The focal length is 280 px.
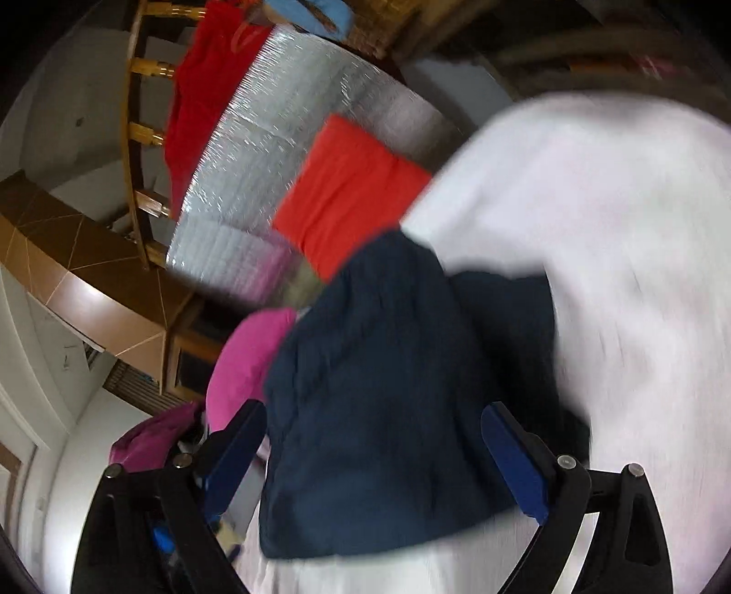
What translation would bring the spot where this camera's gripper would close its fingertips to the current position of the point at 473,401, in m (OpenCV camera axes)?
(0.065, 0.015, 0.037)

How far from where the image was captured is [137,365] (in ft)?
3.139

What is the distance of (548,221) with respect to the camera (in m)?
0.224

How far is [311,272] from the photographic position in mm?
1001

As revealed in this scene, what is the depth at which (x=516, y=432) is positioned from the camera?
0.085m

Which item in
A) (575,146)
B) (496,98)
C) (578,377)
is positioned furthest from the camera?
(496,98)

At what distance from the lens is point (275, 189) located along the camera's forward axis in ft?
2.578

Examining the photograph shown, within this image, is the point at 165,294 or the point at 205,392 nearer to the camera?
the point at 165,294

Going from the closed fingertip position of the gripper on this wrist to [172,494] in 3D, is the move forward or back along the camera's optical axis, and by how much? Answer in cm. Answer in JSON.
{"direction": "back", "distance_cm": 8.0}

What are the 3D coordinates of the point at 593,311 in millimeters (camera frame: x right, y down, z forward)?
(166, -7, 159)

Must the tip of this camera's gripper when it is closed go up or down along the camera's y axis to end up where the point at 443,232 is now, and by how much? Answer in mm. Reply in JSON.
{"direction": "up", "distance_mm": 170}

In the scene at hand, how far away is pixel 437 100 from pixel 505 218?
641 mm

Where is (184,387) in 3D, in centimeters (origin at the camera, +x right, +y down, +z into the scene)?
(-84.3, 30.0, 105.0)

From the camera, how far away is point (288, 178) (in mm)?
767

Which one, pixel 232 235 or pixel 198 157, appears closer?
pixel 198 157

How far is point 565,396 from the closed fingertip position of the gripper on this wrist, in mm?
140

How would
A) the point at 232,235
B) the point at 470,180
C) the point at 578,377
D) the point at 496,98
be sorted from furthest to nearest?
the point at 232,235, the point at 496,98, the point at 470,180, the point at 578,377

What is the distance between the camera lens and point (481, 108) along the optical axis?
0.636 meters

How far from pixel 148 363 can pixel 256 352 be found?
0.825m

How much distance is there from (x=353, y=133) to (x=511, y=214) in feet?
1.841

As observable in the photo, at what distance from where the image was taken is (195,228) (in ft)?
2.686

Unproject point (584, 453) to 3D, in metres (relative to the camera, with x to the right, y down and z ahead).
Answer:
(0.137, 0.084, 0.124)

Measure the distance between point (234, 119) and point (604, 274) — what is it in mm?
932

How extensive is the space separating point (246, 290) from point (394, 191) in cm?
70.8

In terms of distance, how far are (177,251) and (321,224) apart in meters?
0.606

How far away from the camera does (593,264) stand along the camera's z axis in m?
0.169

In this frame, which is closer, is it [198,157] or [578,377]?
[578,377]
